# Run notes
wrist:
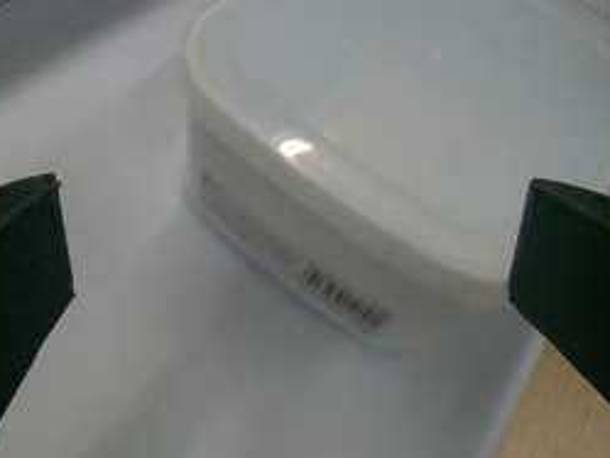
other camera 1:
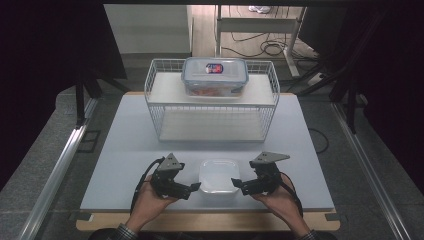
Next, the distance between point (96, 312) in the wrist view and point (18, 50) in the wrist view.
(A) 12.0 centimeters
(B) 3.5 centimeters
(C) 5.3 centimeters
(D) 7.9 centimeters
(A)
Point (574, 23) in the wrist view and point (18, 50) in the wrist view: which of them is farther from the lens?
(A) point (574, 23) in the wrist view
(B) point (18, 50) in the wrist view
(B)
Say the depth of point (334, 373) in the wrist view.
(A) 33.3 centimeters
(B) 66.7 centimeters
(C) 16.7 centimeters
(C)
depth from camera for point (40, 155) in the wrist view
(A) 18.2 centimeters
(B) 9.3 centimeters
(A)
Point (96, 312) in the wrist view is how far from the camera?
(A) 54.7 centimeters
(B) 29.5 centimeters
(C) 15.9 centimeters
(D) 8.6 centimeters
(C)
